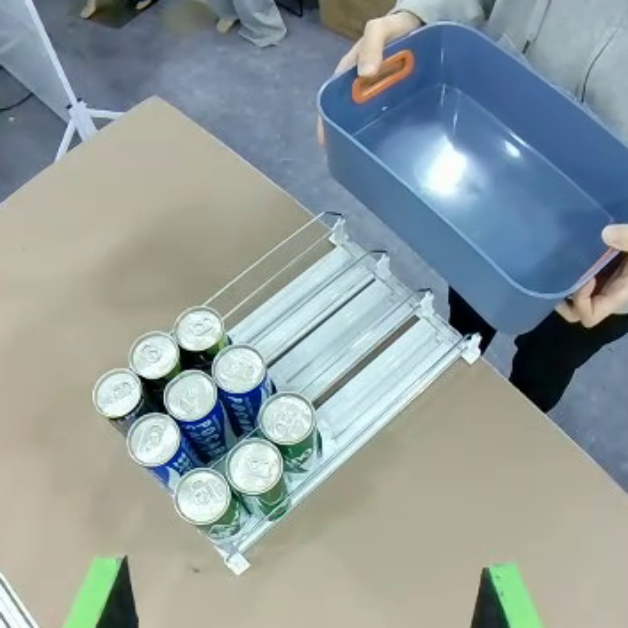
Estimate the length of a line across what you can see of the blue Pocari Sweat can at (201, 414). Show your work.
Physical size ≈ 4.2 cm
Edge pixels: (182, 428), (218, 402)
Apparent size = sqrt((218 - 182)^2 + (428 - 402)^2) = 44 px
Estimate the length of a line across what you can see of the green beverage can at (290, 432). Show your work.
Physical size ≈ 4.8 cm
Edge pixels: (265, 438), (317, 427)
Apparent size = sqrt((317 - 265)^2 + (438 - 427)^2) = 53 px
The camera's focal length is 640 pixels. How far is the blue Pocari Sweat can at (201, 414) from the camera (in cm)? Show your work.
Distance = focal length * physical size / apparent size = 640 * 4.2 / 44 = 61.1 cm
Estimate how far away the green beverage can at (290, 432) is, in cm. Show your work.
Distance = focal length * physical size / apparent size = 640 * 4.8 / 53 = 58.0 cm
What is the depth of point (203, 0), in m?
2.310
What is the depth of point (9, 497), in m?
0.720
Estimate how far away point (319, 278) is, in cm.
78.7
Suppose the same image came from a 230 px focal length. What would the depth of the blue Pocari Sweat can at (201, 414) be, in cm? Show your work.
Distance = focal length * physical size / apparent size = 230 * 4.2 / 44 = 22.0 cm
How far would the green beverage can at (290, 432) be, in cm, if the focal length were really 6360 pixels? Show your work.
Distance = focal length * physical size / apparent size = 6360 * 4.8 / 53 = 576.0 cm
